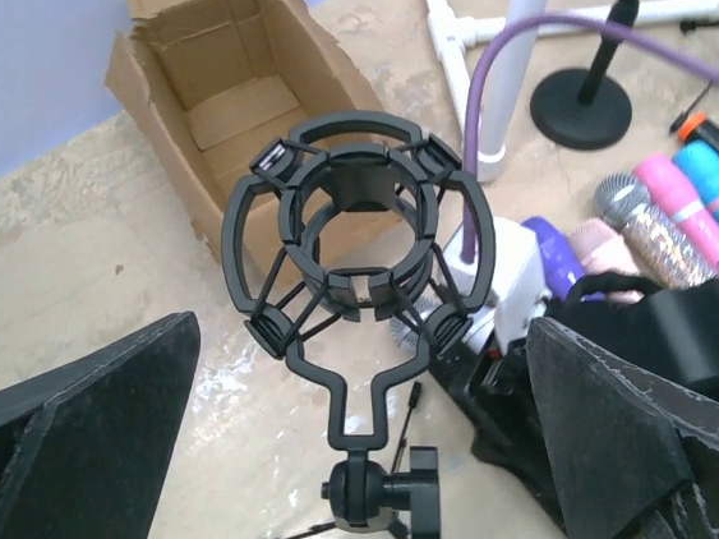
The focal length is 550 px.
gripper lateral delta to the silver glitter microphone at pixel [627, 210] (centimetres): 23.0 to the right
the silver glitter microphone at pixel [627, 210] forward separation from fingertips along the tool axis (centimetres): 28.0
